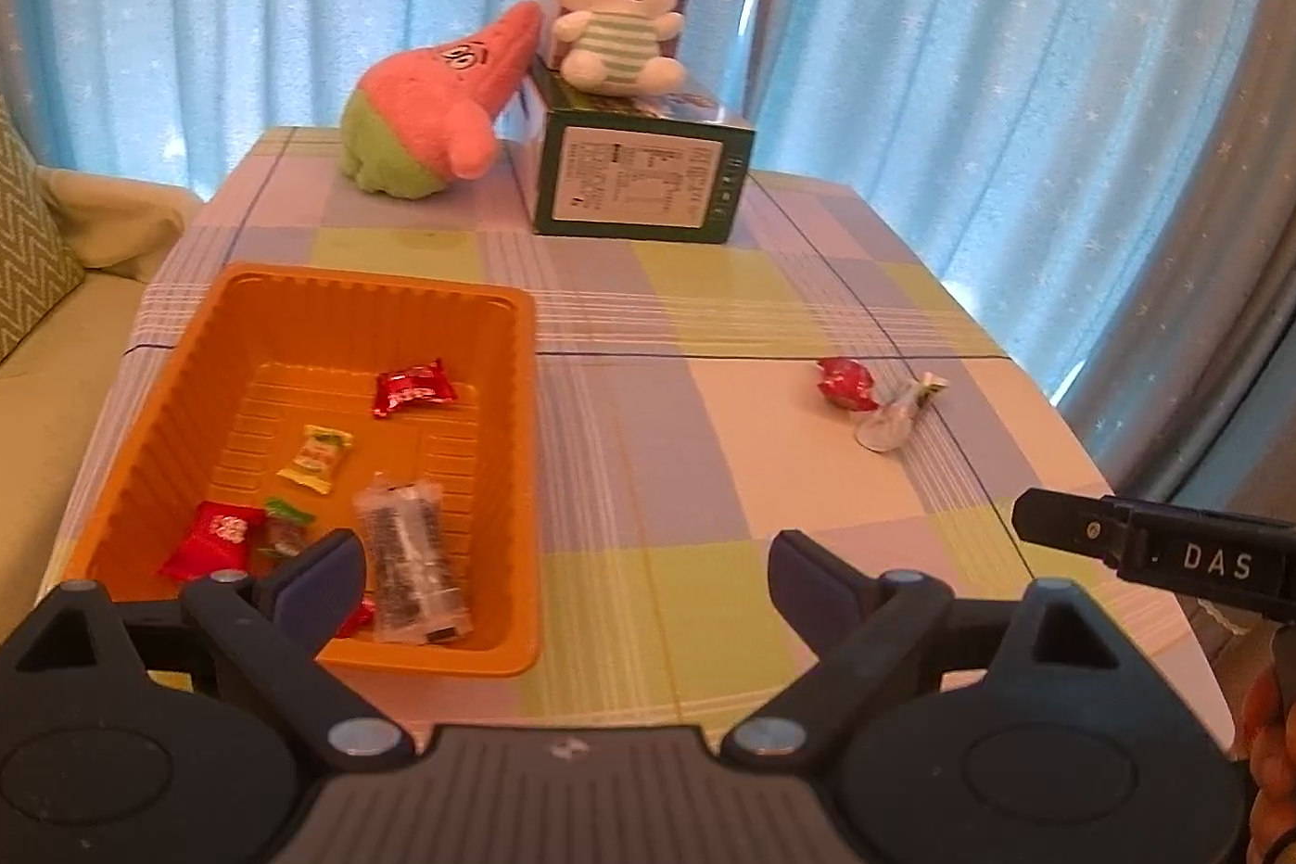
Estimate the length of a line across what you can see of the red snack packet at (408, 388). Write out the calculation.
True span ~ 5.0 cm
Edge pixels: (374, 397), (447, 379)
Span in the image = sqrt((447 - 374)**2 + (397 - 379)**2) = 75 px
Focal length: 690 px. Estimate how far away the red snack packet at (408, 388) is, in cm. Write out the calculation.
Distance from the camera = focal length * true span / span in the image = 690 * 5.0 / 75 = 46.0 cm
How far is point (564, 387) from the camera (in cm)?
49.3
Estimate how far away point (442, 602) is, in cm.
31.9
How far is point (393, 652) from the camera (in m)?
0.254
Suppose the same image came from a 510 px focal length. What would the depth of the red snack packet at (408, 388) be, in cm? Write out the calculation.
Distance from the camera = focal length * true span / span in the image = 510 * 5.0 / 75 = 34.0 cm
